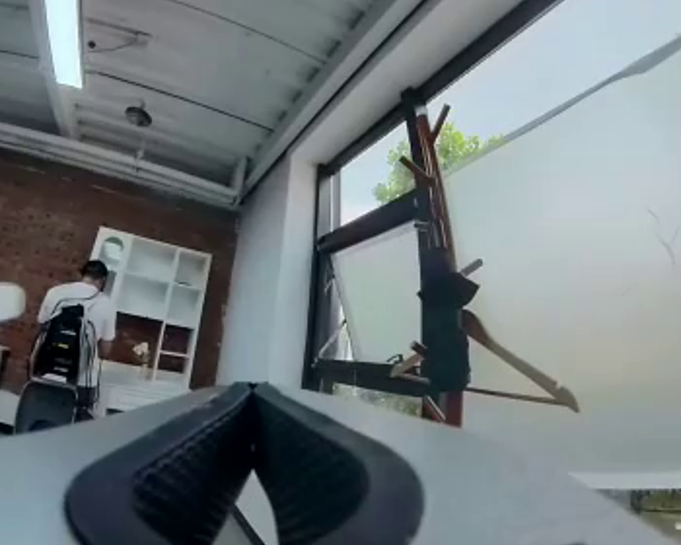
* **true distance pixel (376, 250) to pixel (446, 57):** 3.7 feet
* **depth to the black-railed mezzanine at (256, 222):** no black-railed mezzanine in this image
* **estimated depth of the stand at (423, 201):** 4.5 feet
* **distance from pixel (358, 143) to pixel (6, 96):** 10.3 feet
